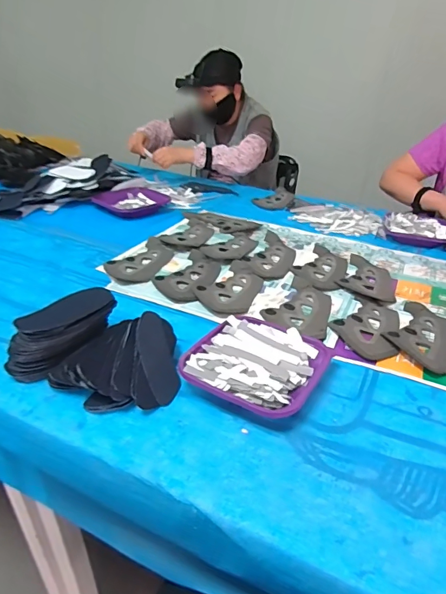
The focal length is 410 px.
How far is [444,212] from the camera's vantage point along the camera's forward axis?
51.43 inches

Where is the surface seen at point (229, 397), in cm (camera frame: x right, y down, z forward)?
(0.9, 13.3, 53.7)

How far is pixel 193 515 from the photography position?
43.1cm

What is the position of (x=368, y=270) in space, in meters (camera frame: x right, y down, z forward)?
(0.337, -0.062, 0.935)

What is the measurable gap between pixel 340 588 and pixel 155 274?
2.163 ft

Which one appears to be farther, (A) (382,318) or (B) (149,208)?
(B) (149,208)

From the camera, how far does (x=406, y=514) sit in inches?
16.58

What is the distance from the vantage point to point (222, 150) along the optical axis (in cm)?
150.9

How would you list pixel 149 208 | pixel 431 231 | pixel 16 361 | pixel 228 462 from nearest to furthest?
pixel 228 462
pixel 16 361
pixel 431 231
pixel 149 208

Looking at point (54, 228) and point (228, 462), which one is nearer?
point (228, 462)

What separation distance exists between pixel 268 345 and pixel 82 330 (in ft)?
0.887

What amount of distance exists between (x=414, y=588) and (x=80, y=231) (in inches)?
40.64

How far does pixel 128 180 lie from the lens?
1344 millimetres

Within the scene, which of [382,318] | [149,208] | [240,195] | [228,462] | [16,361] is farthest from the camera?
[240,195]

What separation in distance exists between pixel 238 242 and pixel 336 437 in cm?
64.4

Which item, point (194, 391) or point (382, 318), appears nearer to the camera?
point (194, 391)

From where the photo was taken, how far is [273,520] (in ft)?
1.352

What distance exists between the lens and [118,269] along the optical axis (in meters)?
0.889

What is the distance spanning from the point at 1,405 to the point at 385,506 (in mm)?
482

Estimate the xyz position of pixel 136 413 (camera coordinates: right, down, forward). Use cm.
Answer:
(-11.2, 15.1, 54.0)

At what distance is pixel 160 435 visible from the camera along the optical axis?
0.505 meters

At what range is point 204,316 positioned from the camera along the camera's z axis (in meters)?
0.758

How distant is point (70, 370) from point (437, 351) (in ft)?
1.858
